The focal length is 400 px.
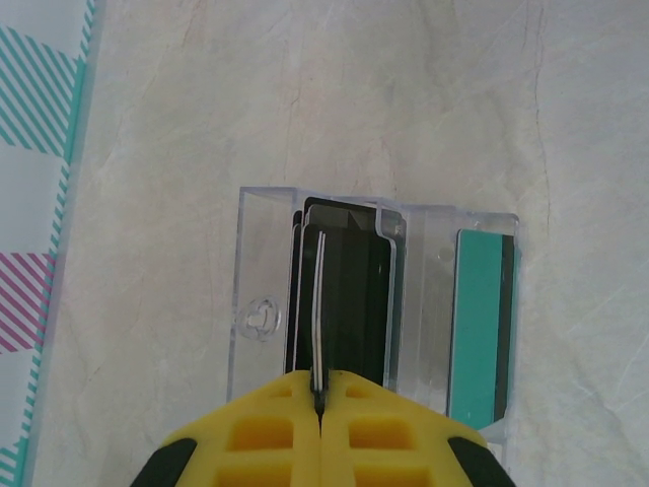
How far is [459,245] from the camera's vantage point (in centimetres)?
15.8

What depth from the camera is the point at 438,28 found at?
21.7 cm

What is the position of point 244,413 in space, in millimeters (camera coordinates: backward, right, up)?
(-70, -13, -30)

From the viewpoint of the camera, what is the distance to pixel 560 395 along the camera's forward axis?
7.38 inches

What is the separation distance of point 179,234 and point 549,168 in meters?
0.232

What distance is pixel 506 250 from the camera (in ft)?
0.598

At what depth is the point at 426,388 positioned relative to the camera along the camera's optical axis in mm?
212

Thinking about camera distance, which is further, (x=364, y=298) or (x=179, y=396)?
(x=179, y=396)

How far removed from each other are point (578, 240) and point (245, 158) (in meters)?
0.196

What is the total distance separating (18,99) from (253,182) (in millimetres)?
212

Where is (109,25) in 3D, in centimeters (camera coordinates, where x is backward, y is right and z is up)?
(-32.3, -17.2, 18.0)

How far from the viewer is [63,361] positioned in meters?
0.328

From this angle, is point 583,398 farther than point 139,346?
No

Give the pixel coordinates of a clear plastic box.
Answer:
(262, 318)

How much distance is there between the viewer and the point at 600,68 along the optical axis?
0.611ft

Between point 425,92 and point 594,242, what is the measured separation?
0.374ft

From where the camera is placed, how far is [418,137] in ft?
0.720

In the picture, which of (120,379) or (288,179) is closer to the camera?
(288,179)
